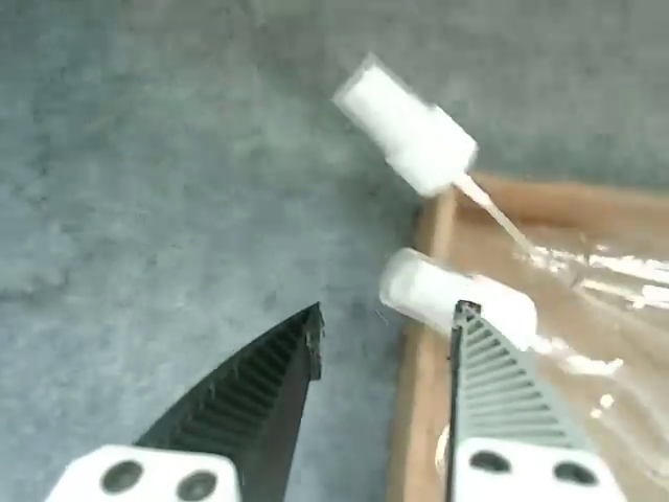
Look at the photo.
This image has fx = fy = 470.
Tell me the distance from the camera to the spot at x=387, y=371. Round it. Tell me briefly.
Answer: Close to 18 cm.
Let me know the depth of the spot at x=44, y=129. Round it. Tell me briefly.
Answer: 18 cm from the camera.
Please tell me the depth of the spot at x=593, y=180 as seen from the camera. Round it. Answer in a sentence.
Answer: Its depth is about 19 cm.
